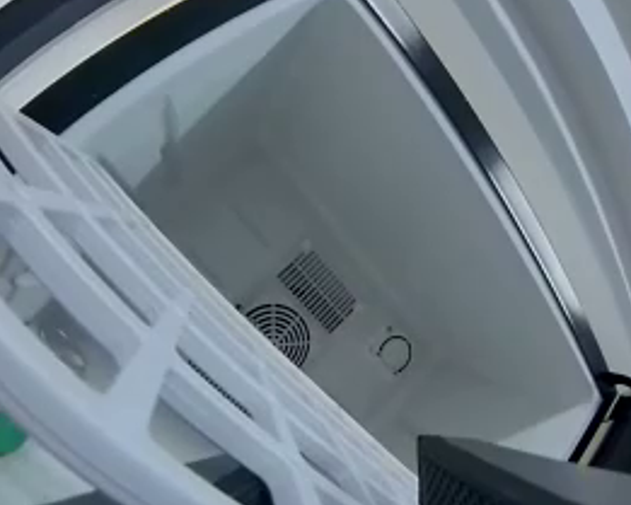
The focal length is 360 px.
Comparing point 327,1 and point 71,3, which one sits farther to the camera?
point 71,3

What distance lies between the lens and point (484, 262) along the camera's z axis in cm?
23.8

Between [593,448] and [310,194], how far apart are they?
0.354 m

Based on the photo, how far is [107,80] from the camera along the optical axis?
0.437ft

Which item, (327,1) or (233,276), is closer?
(327,1)

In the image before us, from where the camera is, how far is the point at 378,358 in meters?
0.403

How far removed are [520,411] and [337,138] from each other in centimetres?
28.7

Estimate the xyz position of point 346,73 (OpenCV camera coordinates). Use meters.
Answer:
(0.017, -0.107, 0.203)

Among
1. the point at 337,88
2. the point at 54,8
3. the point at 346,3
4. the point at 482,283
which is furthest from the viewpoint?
the point at 54,8

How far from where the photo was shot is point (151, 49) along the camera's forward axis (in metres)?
0.138

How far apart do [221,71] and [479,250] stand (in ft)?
0.636

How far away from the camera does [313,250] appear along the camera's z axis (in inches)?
14.92

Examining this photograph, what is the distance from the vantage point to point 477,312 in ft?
0.954

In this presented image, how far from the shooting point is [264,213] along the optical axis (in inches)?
14.31

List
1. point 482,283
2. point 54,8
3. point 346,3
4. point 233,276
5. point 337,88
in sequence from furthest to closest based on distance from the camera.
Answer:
point 54,8
point 233,276
point 482,283
point 337,88
point 346,3

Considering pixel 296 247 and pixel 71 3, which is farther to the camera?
pixel 71 3

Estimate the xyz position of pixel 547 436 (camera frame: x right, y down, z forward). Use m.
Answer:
(0.192, 0.156, 0.252)

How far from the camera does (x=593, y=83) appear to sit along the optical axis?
729mm

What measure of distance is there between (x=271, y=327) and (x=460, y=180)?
23.3 cm

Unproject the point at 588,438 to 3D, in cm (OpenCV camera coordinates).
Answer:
(22.7, 16.0, 23.9)

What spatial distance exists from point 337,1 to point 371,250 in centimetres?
24.1

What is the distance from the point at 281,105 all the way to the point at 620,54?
89.1cm

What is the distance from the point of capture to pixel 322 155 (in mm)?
297
